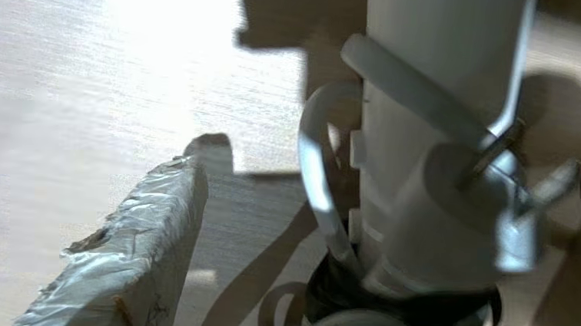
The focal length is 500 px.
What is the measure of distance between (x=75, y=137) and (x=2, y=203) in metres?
0.03

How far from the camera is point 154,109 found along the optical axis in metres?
0.15

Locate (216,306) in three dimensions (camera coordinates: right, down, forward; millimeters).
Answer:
(-25, 50, 173)

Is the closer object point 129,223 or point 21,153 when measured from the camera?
point 129,223

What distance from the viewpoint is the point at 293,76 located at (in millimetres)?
146

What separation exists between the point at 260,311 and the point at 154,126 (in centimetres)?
7.3

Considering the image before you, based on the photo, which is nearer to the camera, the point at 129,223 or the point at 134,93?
the point at 129,223

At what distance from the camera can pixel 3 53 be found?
14.1 cm

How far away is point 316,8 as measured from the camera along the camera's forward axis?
140 mm

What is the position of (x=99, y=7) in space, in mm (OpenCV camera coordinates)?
(-48, -40, 138)

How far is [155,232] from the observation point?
0.320 ft

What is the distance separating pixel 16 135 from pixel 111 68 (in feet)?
0.11

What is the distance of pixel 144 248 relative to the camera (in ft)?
0.31

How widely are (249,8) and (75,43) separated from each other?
0.05 m

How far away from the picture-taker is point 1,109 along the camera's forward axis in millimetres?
146

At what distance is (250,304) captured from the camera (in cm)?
17.3

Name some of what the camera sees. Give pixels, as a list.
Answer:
- hair dryer (446, 44)
